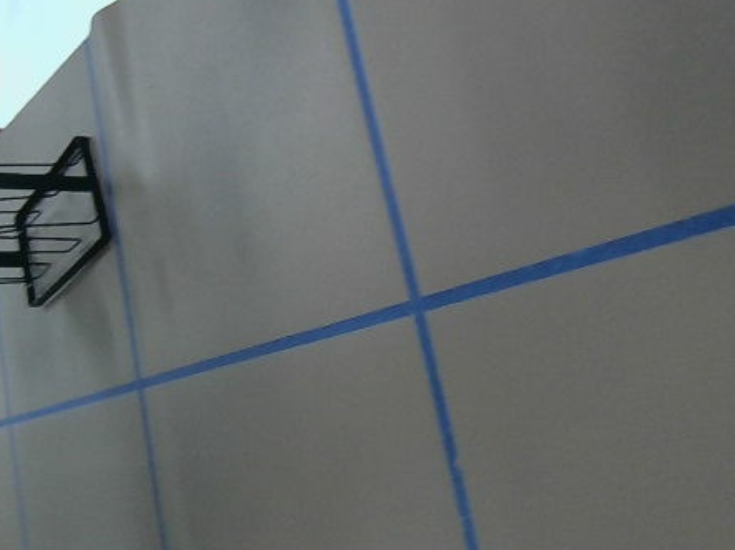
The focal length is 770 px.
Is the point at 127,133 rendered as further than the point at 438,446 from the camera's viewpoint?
Yes

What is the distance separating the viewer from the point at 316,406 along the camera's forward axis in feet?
1.921

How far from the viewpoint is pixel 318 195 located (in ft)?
1.887

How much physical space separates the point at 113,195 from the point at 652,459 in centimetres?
61.1

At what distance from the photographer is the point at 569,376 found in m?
0.432

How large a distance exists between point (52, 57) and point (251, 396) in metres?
0.789

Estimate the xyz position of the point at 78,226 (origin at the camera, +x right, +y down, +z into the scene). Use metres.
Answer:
(-0.336, -0.056, 0.875)

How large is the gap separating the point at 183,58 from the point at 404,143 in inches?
11.68

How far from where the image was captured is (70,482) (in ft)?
3.029

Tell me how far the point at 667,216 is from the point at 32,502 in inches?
36.52

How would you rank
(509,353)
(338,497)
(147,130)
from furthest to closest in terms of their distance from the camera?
(147,130), (338,497), (509,353)

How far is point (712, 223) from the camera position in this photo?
0.374 meters

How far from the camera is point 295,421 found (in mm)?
604

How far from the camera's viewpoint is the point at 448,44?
1.581 feet

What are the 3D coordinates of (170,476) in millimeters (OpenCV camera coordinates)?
(-193, 197, 749)

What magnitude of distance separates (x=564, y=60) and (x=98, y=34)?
583 millimetres

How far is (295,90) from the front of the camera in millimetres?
590

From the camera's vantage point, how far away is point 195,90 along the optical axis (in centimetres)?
68.8

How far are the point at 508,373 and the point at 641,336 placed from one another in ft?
0.280

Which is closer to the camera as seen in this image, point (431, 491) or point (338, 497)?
point (431, 491)

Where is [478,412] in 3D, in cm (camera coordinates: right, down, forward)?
(6.7, 8.4, 47.7)

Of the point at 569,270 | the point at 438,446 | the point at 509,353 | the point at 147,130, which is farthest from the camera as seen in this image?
the point at 147,130
